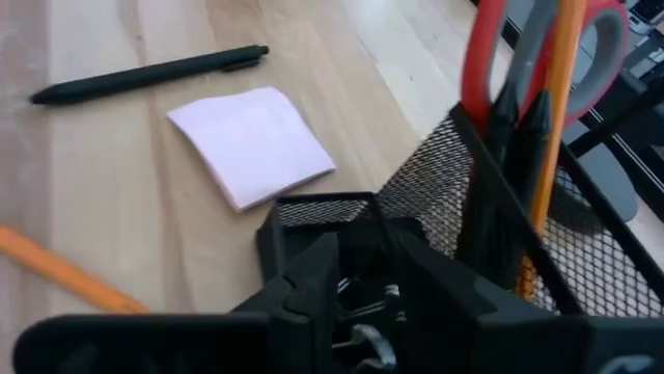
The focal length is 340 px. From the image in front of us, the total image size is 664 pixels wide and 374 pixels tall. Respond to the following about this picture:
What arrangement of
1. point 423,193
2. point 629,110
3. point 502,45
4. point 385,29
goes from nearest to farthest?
1. point 423,193
2. point 629,110
3. point 385,29
4. point 502,45

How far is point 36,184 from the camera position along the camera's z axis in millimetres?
141

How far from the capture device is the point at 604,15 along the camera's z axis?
0.127 m

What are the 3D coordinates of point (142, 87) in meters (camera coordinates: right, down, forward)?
(-0.109, -0.058, 0.190)

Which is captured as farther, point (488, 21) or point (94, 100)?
point (94, 100)

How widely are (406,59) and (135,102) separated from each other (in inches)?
10.06

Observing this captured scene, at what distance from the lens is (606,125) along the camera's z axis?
0.289 m

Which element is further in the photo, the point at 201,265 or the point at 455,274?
the point at 201,265

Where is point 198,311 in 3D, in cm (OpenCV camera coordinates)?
(-5.7, 5.2, 14.1)

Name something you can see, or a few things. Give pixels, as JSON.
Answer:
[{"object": "small black binder clip", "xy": [363, 338]}, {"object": "black mesh organizer", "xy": [415, 203]}]

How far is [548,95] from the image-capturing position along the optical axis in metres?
0.111

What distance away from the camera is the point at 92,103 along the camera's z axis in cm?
17.3

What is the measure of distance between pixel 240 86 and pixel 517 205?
7.22 inches

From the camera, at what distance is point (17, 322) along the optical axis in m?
0.116

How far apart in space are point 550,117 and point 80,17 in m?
0.253

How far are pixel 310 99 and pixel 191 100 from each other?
83mm

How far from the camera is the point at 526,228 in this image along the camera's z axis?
0.334 ft

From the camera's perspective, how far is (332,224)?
17.8cm
